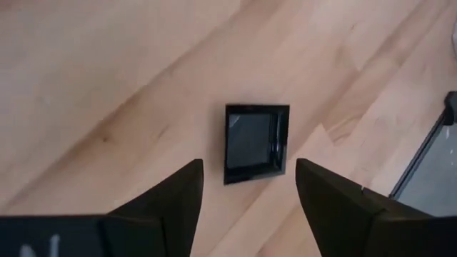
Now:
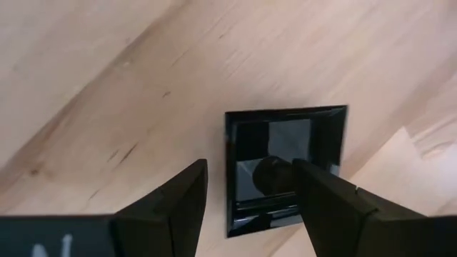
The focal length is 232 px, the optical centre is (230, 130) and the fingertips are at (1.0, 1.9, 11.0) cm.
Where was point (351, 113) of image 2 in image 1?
[291, 111]
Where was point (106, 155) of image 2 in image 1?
[150, 132]
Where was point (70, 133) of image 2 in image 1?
[130, 115]
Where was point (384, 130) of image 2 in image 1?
[309, 125]
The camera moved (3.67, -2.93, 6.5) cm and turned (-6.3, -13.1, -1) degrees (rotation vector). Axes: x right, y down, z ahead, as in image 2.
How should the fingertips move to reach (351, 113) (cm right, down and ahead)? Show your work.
Same point in image 1: (291, 111)
Lens distortion: small
Corrected for the turn = (291, 111) rotated by (6.3, 13.1, 1) degrees = (355, 83)
Shift in y = 83 - 113 = -30 px
Pixels from centre = 83 - 130 = -47 px
Depth = (focal length * move down - pixels from centre * move ahead) / shift = (232 * (-2.93) - (-47) * 6.5) / (-30) = (-679.76 - (-305.5)) / (-30) = -374.26 / (-30) = 12.5 cm
Right of the camera = (x - centre x) * depth / focal length = (351 - 230) * 12.5 / 232 = 6.5 cm
Down from the camera = (y - centre y) * depth / focal length = (113 - 130) * 12.5 / 232 = -0.9 cm
Offset = (right, down, depth) - fingertips = (6.5, -0.9, 12.5) - (1.0, 1.9, 11.0) = (5.5, -2.8, 1.5) cm
Would closing now pinch that exact spot? no
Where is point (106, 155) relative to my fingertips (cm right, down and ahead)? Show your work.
Same point in image 1: (150, 132)
Lens distortion: small
Corrected for the turn = (150, 132) rotated by (6.3, 13.1, 1) degrees = (206, 106)
Shift in x = 206 - 106 = 100 px
Pixels from centre = 206 - 230 = -24 px
Depth = (focal length * move right - pixels from centre * move ahead) / shift = (232 * 3.67 - (-24) * 6.5) / 100 = (851.44 - (-156)) / 100 = 1007.44 / 100 = 10.1 cm
Right of the camera = (x - centre x) * depth / focal length = (106 - 230) * 10.1 / 232 = -5.4 cm
Down from the camera = (y - centre y) * depth / focal length = (155 - 130) * 10.1 / 232 = 1.1 cm
Offset = (right, down, depth) - fingertips = (-5.4, 1.1, 10.1) - (1.0, 1.9, 11.0) = (-6.4, -0.8, -0.9) cm
Would closing now pinch that exact spot? no
